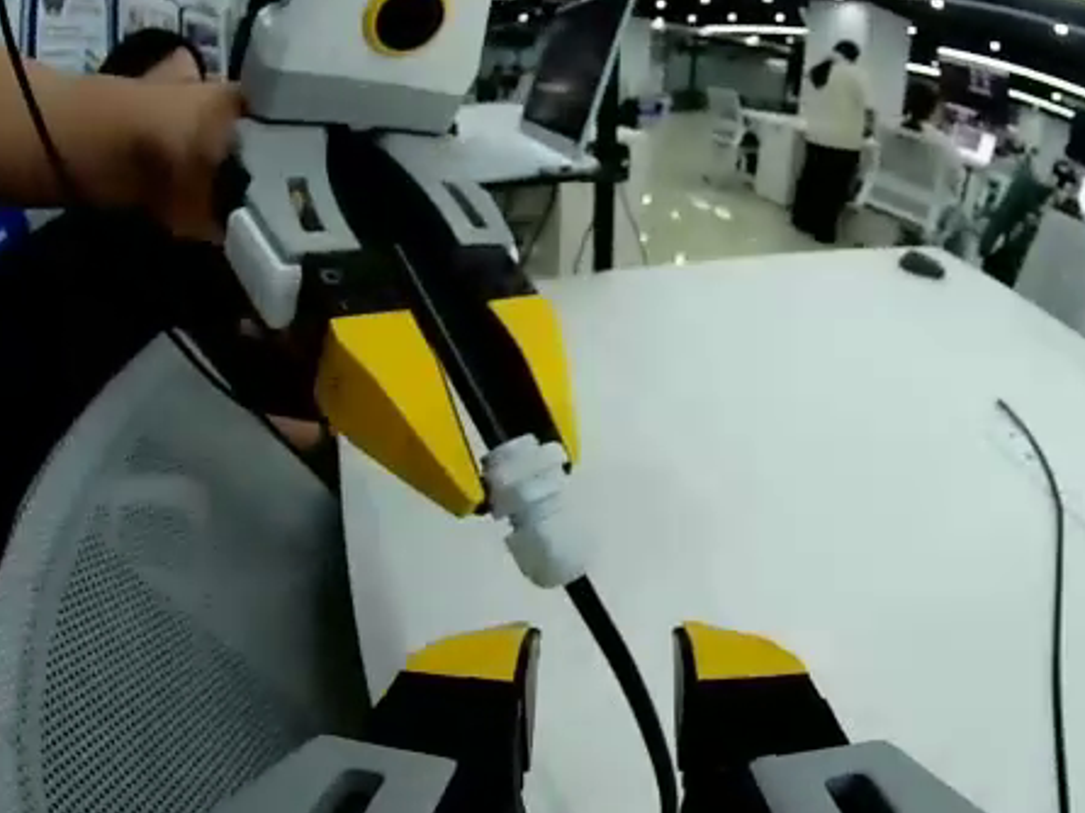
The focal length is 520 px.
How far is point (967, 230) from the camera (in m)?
2.651
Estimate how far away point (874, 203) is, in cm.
258.9
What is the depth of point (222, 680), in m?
0.174
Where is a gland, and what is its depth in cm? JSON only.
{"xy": [526, 500], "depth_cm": 10.4}
